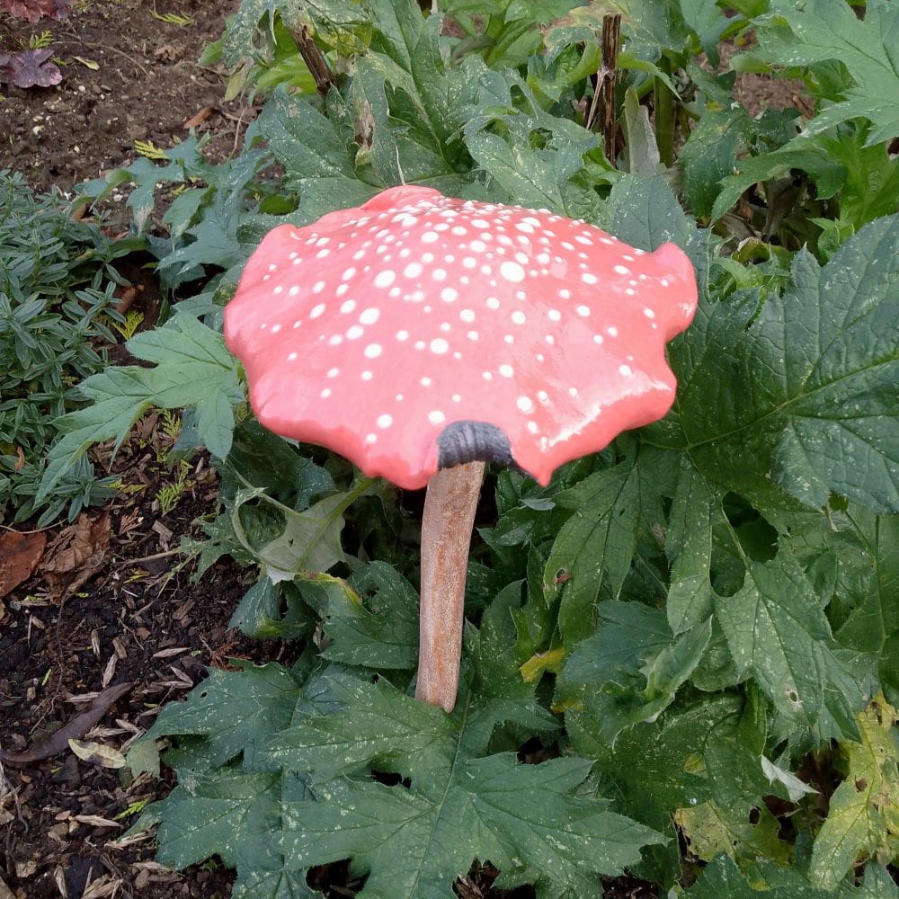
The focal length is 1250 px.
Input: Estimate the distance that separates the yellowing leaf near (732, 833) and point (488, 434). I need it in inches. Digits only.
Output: 15.1
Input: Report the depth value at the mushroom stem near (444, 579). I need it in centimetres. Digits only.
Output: 68.2
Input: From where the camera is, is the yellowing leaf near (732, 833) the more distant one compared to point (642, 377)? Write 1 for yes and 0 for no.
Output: 1
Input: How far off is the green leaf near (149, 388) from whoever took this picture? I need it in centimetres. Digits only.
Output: 73.4
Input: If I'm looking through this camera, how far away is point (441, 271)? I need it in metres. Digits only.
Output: 0.542
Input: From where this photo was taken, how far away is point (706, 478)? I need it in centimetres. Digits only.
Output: 68.9
